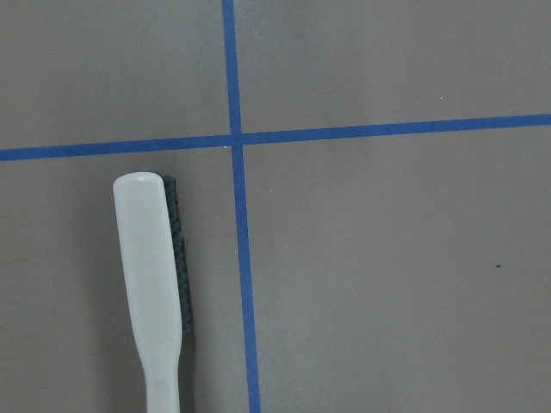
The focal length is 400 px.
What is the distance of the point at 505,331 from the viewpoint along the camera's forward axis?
368 mm

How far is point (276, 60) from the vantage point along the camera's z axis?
1.165 feet

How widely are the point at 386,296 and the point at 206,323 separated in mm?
165

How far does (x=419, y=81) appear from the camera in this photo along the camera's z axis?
0.36 meters

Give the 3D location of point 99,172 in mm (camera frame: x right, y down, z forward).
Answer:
(-156, -29, 351)

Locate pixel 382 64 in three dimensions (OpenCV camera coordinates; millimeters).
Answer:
(96, -127, 359)

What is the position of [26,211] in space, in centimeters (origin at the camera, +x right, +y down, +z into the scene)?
(-22.0, 0.5, 34.9)

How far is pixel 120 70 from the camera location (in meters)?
0.35

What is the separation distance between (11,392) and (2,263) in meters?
0.12

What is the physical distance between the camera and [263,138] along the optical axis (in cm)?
35.6

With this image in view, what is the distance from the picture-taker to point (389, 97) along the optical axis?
360 millimetres

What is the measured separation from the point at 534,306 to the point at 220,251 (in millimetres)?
294

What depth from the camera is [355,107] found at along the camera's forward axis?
0.36 metres

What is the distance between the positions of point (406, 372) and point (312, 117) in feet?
0.82

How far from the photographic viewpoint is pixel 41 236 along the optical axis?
1.148ft

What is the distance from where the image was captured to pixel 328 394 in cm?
36.2

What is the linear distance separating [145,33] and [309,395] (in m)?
0.35

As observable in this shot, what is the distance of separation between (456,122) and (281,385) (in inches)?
11.30
